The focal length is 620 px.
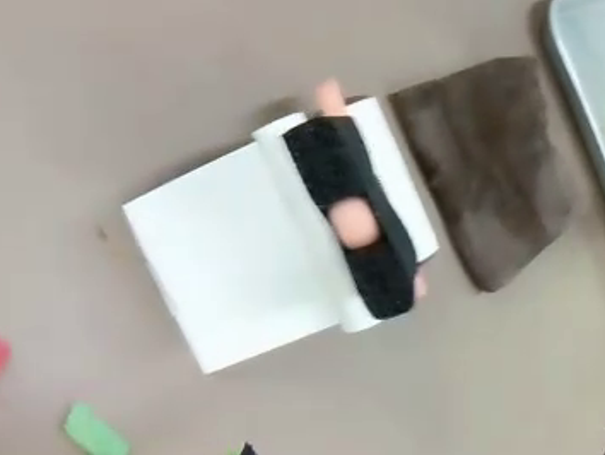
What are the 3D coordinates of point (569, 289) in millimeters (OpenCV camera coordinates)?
(240, 55, 521)

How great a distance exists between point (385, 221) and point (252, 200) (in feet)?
0.308

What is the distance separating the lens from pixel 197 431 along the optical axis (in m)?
0.329

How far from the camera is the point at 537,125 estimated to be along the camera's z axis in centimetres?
50.7

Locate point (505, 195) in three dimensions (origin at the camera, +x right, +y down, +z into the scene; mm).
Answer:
(160, -26, 475)

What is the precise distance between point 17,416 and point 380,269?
197 millimetres

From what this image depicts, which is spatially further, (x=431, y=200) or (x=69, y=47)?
(x=431, y=200)

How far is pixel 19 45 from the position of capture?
31.0 cm

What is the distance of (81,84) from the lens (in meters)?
0.327

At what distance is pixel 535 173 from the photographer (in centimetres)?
49.8

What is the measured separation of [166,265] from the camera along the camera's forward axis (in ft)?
1.073

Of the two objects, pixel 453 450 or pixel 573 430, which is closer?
pixel 453 450

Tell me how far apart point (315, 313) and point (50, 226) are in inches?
5.72

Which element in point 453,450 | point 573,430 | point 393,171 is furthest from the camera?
point 573,430

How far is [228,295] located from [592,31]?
530 millimetres

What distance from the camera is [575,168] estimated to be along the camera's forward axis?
1.822 feet

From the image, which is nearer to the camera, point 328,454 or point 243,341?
point 243,341

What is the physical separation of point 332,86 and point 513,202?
0.698 feet

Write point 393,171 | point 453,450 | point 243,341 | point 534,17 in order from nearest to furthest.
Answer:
point 243,341 < point 393,171 < point 453,450 < point 534,17

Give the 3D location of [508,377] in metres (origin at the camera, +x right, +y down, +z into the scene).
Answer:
(0.162, 0.119, 0.462)

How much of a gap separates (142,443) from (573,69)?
489mm

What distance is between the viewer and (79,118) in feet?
1.062

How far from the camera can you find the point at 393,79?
44.8cm
